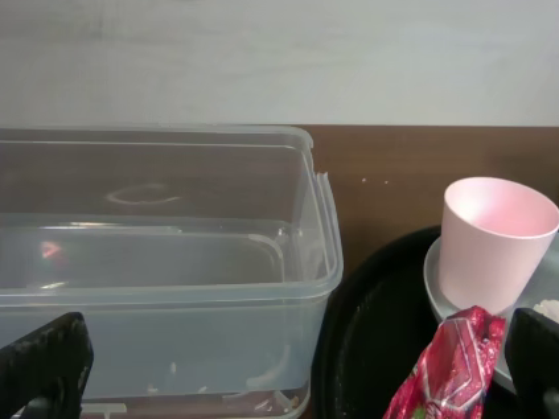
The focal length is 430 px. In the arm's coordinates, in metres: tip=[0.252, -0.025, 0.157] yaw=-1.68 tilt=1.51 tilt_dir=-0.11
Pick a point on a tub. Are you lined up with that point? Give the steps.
Tub: pixel (89, 247)
Where the gripper would land if lowered vertically: below the picture
Gap right in the picture ≈ -0.168 m
Gap up in the picture ≈ 0.220 m
Picture right, in the arm's axes = (cos(yaw), sin(yaw)) = (cos(-1.68), sin(-1.68)) = (-0.109, -0.994)
Picture up, in the arm's axes = (-sin(yaw), cos(yaw)) = (0.994, -0.109)
Move = gap right · picture right + gap up · picture up = -0.168 · (-0.109, -0.994) + 0.220 · (0.994, -0.109) = (0.237, 0.143) m
Target = tip + move = (0.252, -0.025) + (0.237, 0.143) = (0.489, 0.118) m
Distance to move = √(0.237² + 0.143²) = 0.277 m
Lined up (within 0.02 m)? 0.277 ≥ 0.02, so no
